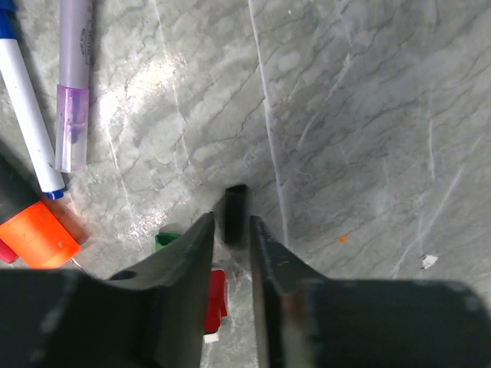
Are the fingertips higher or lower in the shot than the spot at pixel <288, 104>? Lower.
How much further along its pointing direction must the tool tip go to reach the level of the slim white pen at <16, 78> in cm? 3.3 cm.
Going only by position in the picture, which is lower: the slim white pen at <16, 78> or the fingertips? The fingertips.
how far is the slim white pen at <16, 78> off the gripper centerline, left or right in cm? Left by 9.1 cm.
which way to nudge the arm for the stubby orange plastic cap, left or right Left.
